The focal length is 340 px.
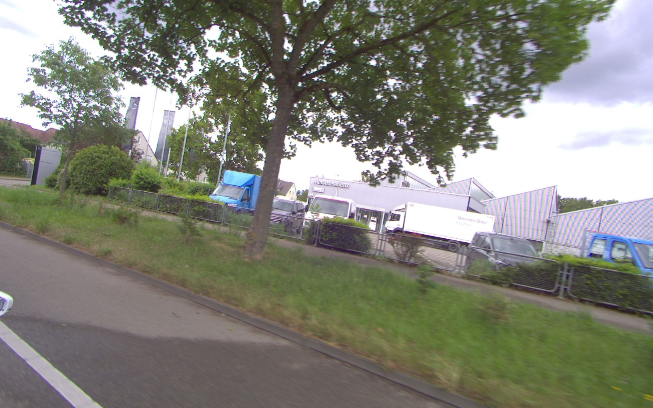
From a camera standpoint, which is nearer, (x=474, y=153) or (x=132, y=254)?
(x=474, y=153)

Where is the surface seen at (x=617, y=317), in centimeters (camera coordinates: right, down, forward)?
(611, 212, 710)

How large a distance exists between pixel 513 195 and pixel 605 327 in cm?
3927

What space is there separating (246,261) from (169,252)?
1.53m

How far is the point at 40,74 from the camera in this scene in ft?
38.3

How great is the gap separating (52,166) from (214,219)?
19692mm

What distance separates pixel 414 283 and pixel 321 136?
603 centimetres

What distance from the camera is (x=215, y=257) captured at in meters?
6.97

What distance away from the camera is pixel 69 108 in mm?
10882

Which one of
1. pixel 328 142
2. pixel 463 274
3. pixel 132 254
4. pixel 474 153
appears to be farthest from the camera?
pixel 328 142

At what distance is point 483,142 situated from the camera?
5547 millimetres

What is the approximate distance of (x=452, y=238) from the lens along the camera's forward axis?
29202 mm

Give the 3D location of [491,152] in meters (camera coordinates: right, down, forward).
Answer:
(2.63, -0.94, 5.39)

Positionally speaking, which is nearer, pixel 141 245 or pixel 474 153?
pixel 474 153

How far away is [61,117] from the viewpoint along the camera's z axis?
38.2 ft

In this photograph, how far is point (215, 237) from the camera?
9.04 m

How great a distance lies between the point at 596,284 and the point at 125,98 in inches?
654

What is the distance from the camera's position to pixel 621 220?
113 ft

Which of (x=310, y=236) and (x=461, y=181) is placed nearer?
(x=310, y=236)

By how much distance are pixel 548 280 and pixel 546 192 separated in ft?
117

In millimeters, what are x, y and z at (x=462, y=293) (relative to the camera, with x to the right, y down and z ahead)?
(2457, 1415, 6152)

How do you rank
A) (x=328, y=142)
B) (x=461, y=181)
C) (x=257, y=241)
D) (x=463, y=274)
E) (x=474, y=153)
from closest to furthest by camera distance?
1. (x=474, y=153)
2. (x=257, y=241)
3. (x=463, y=274)
4. (x=328, y=142)
5. (x=461, y=181)

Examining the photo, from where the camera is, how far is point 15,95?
11086 millimetres
